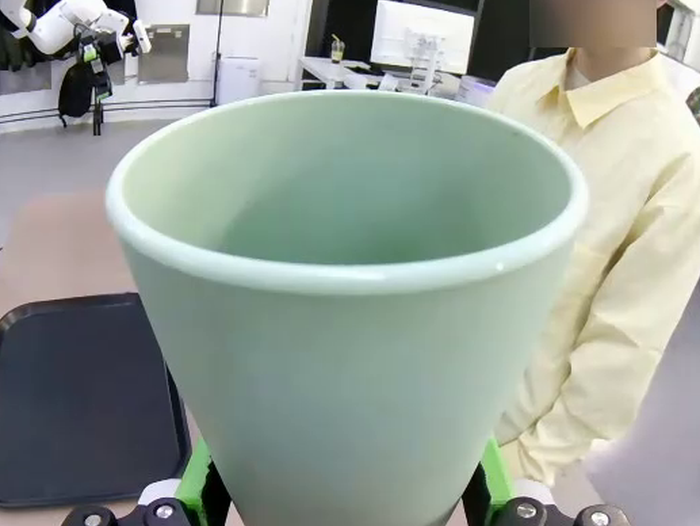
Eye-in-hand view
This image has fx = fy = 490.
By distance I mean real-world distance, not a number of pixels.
Straight-line distance, the spot at pixel (x=100, y=183) to the spot at pixel (x=500, y=155): 312 centimetres.
The spot at pixel (x=500, y=155) has a depth from the camera of 10 centimetres.
Between the spot at pixel (x=485, y=354) and the spot at pixel (x=647, y=80), the lens is nearest to the spot at pixel (x=485, y=354).
For the spot at pixel (x=215, y=2) versus the spot at pixel (x=456, y=346), the deeper object is the spot at pixel (x=215, y=2).
The distance between the camera and the spot at pixel (x=324, y=41) comes out to 430 centimetres.
